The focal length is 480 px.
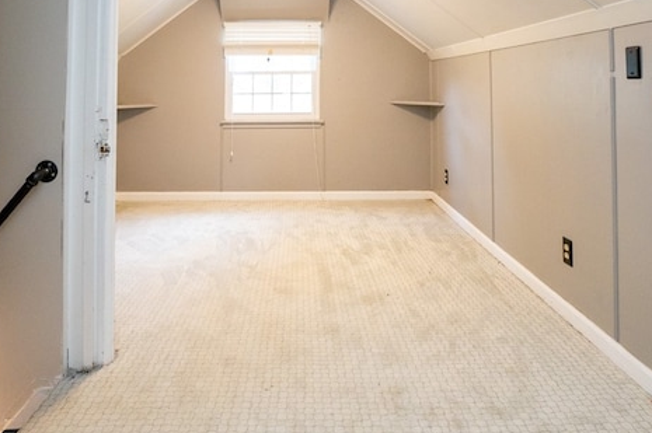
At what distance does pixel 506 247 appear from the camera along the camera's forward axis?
294cm

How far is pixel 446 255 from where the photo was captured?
3144 millimetres

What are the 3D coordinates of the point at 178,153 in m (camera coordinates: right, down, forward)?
(-1.51, -0.65, 4.91)

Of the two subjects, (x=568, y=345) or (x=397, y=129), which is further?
(x=397, y=129)

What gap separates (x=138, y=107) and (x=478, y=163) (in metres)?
3.31

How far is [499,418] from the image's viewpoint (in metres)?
1.48

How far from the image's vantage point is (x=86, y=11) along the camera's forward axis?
160 centimetres

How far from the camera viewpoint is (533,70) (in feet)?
8.19

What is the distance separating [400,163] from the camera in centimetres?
495

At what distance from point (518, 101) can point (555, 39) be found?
19.5 inches

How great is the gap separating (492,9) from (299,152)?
2631mm

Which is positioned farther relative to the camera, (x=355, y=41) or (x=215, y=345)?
(x=355, y=41)

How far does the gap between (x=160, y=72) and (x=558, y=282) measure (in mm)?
4122

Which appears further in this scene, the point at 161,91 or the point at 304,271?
the point at 161,91

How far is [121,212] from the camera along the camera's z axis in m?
4.46

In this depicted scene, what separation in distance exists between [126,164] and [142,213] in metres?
0.81

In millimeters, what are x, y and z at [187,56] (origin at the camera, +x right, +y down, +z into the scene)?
(-1394, -1607, 4773)

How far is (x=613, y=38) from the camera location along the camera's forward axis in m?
1.80

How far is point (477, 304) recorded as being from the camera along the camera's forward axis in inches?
92.4

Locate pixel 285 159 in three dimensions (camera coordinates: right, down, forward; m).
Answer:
(-0.42, -0.60, 4.96)

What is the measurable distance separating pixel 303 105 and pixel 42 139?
11.6 ft

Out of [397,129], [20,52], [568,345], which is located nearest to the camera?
[20,52]

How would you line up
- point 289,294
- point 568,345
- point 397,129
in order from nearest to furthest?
point 568,345 < point 289,294 < point 397,129
